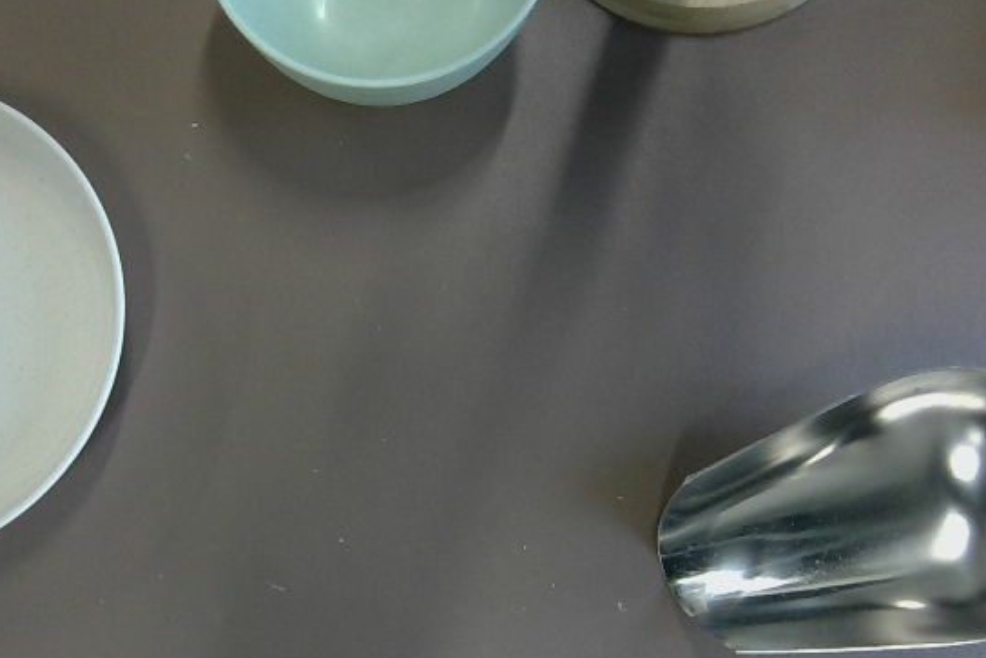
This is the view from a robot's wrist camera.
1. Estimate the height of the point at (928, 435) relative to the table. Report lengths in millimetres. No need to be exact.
approximately 24 mm
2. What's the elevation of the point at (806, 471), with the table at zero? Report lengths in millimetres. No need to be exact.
approximately 17 mm
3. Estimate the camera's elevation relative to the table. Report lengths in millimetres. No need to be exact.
approximately 347 mm
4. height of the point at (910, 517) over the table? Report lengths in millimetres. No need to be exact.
approximately 20 mm
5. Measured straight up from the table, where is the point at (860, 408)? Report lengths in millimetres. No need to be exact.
approximately 19 mm
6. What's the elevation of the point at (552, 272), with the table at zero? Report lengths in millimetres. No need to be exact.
approximately 0 mm
